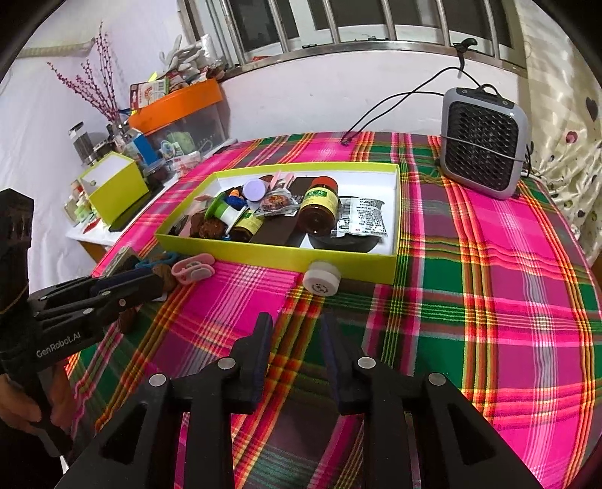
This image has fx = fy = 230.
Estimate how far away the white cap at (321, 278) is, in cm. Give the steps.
Physical size: about 2.6 cm
Endpoints: (304, 274), (339, 283)
Size in pixels = sqrt((339 - 304)^2 + (283 - 274)^2) = 36 px
Distance from the camera = focal length * physical size / size in pixels = 230 * 2.6 / 36 = 16.6 cm
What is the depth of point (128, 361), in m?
0.171
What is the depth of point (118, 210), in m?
0.427
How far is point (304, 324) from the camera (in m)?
0.170
